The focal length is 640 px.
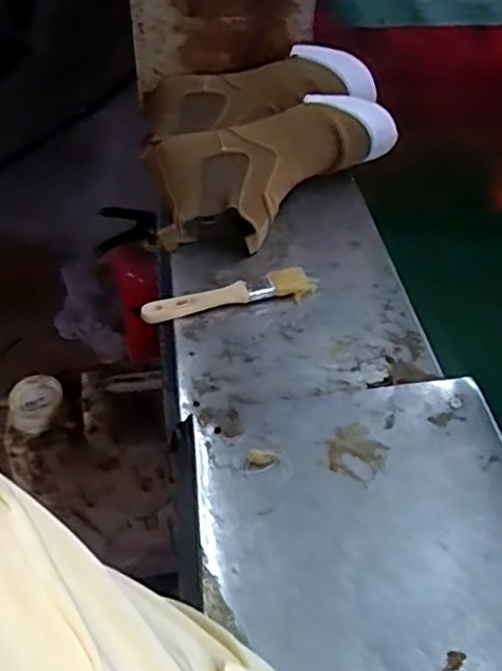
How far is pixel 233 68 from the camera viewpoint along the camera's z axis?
0.85m

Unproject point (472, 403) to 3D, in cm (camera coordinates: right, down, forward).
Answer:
(17.4, 5.3, 51.2)

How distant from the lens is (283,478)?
478 millimetres

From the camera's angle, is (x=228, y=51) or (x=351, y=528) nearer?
(x=351, y=528)

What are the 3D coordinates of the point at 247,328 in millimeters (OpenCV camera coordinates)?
(-3, -7, 611)

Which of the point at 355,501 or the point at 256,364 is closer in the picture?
the point at 355,501

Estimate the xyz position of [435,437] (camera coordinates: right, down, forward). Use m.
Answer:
(0.139, 0.076, 0.493)

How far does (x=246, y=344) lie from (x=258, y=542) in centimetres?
19.8

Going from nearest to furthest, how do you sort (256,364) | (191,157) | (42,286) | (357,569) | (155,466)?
(357,569) → (256,364) → (191,157) → (155,466) → (42,286)

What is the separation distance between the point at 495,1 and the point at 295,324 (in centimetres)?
54.6

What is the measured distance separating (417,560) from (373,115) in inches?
20.37

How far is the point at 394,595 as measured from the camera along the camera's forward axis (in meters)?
0.42

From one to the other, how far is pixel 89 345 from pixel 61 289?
16.9 centimetres

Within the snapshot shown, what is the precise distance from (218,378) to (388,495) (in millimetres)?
176

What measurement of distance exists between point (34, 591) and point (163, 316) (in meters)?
0.47

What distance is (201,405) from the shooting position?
0.54 metres

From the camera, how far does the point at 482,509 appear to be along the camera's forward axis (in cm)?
45.2

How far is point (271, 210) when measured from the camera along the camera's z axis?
69.9cm

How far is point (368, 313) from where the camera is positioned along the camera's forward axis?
2.031ft

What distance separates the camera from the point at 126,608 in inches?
6.88

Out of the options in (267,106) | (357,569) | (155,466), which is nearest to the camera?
(357,569)

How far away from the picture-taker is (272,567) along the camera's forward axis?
434 millimetres
